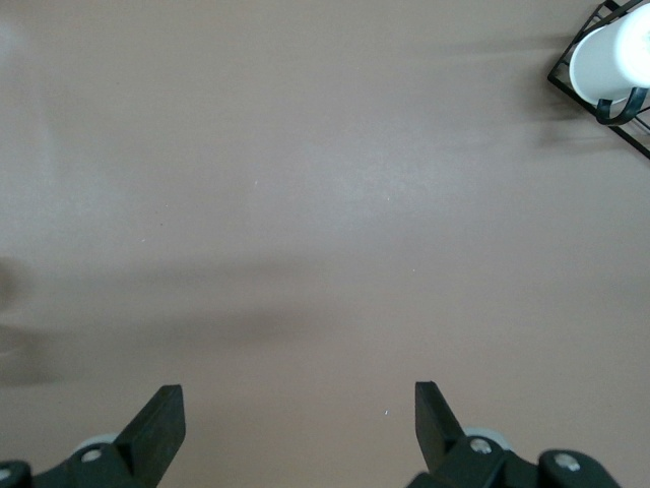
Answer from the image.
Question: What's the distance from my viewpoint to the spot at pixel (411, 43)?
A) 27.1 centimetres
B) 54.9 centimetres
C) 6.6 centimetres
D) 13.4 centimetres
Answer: B

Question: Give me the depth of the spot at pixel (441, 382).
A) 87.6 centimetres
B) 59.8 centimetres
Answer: B

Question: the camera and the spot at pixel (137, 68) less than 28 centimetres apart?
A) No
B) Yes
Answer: A

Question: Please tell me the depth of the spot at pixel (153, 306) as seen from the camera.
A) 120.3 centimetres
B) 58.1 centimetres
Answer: B

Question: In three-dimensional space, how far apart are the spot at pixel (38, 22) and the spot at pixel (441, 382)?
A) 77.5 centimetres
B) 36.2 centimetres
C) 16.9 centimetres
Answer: A

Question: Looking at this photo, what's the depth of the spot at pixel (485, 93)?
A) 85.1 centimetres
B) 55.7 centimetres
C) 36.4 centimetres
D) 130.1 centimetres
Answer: B

